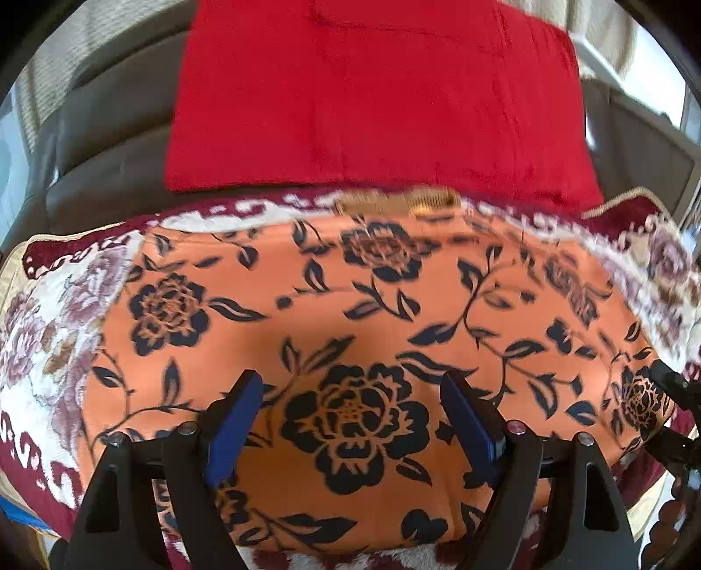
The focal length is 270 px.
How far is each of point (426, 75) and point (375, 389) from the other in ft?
1.623

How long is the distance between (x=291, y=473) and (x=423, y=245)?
0.186m

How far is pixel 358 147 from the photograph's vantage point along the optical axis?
1.208 ft

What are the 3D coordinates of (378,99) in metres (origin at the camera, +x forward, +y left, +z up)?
(0.344, -0.046, 0.324)

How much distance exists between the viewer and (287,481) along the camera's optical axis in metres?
0.112

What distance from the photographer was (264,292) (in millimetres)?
188

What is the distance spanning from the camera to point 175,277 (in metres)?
0.192

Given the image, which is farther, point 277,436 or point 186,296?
point 186,296

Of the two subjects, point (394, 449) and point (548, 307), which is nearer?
point (394, 449)

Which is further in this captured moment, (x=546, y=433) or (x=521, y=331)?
(x=521, y=331)

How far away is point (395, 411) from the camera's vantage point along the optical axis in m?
0.137

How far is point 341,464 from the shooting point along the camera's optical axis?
11.9cm

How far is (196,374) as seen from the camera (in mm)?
145

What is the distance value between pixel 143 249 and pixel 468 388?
10.57 inches

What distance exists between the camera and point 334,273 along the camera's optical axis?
0.196m

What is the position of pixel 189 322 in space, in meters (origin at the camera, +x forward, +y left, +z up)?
(0.166, 0.112, -0.014)

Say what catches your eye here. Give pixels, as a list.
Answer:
- grey sofa [100, 158]

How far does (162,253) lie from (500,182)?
501 millimetres
